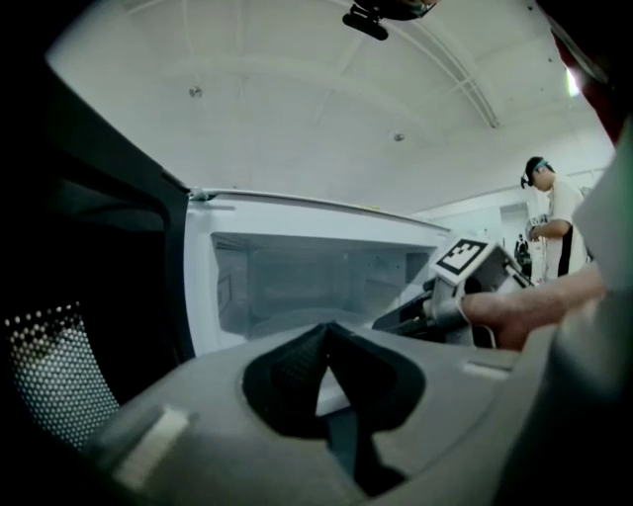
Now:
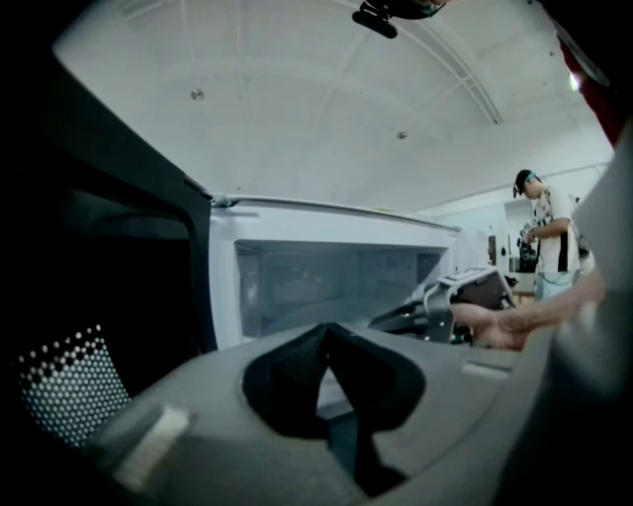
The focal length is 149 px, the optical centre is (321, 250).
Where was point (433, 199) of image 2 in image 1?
[428, 201]
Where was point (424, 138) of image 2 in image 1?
[421, 141]
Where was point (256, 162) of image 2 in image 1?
[252, 161]
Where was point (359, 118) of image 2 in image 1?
[356, 119]
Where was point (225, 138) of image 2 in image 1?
[221, 136]
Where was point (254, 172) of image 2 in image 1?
[250, 171]
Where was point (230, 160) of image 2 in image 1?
[227, 158]
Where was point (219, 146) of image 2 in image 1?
[215, 144]
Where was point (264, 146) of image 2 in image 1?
[261, 145]
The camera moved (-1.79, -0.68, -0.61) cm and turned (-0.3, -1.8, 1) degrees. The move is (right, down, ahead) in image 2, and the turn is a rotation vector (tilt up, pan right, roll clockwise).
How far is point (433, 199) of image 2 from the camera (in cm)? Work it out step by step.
In image 1: (428, 201)
Lens distortion: too large to triangulate
Depth: about 287.0 cm
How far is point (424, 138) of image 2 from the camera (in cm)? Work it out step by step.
In image 1: (421, 141)
Lens distortion: too large to triangulate
Depth: about 246.3 cm
